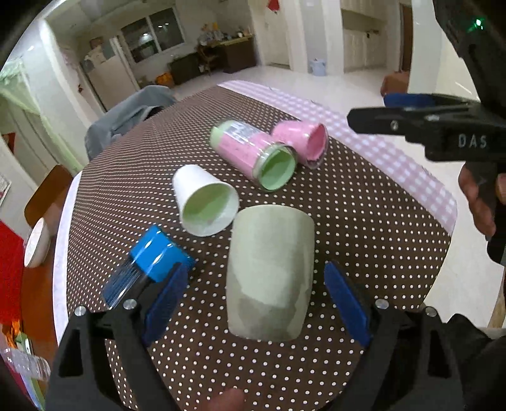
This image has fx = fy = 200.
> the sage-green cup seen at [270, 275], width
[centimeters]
6.9 cm
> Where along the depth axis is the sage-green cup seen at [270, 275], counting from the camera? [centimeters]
13.0 cm
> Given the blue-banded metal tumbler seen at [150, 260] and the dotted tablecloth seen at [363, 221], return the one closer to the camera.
the blue-banded metal tumbler
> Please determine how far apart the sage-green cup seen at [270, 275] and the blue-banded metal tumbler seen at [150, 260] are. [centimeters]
12.1 cm
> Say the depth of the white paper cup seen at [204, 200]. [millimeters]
227 mm
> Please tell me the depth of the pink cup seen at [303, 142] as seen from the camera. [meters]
0.237 m
